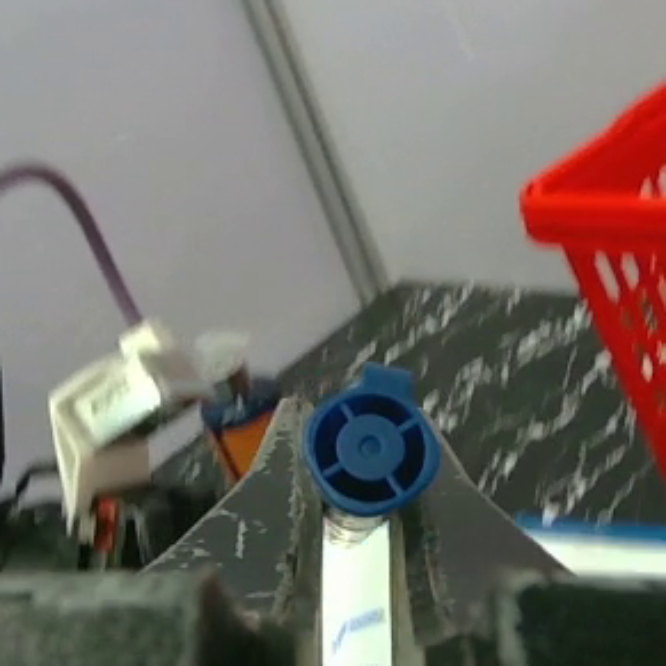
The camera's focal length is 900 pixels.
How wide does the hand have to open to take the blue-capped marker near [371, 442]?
1.4 cm
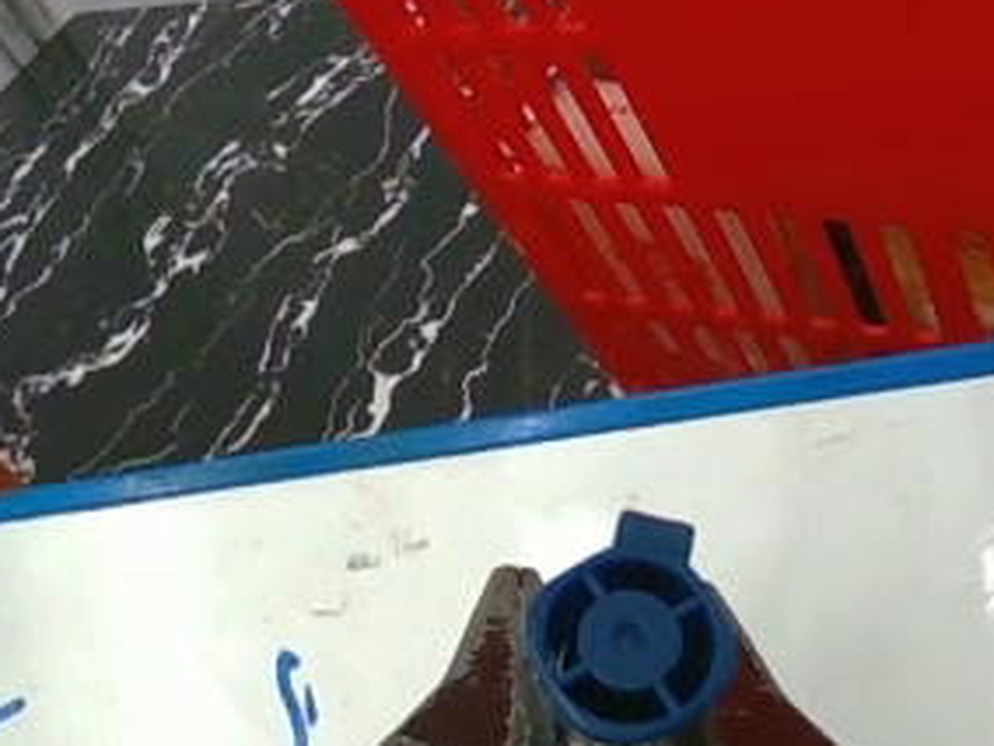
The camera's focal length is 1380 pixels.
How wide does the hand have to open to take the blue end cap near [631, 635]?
1.4 cm
